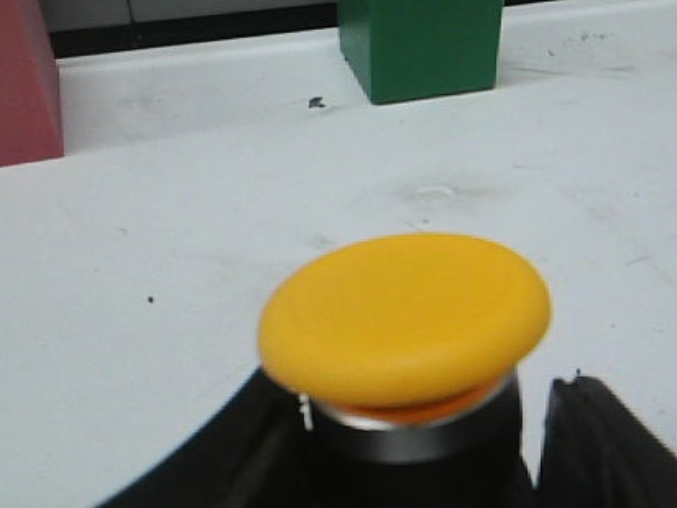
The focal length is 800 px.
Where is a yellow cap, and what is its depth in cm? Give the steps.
Pixel: (403, 321)
Edges: (260, 320), (548, 320)
Size in the image = 548 − 260 = 288 px
Physical size ≈ 3.7 cm
Distance = focal length × physical size / size in the image = 800 × 3.7 / 288 = 10.3 cm
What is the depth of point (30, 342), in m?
0.197
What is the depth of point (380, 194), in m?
0.250
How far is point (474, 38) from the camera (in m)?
0.287
